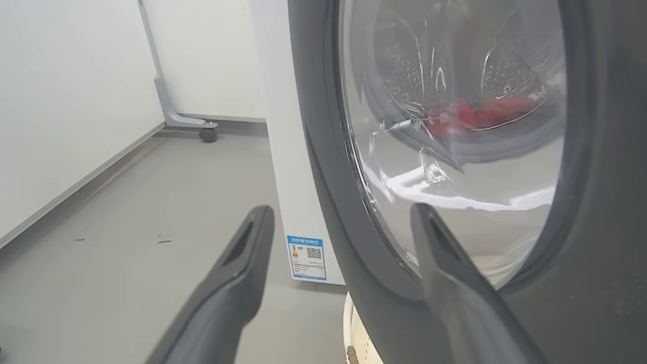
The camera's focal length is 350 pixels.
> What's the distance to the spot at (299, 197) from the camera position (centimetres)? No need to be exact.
Its depth is about 55 centimetres.
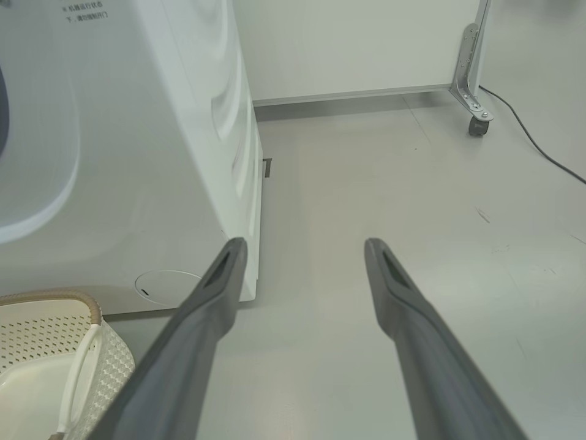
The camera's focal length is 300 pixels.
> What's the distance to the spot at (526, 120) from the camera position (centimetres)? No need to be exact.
Its depth is about 79 centimetres.
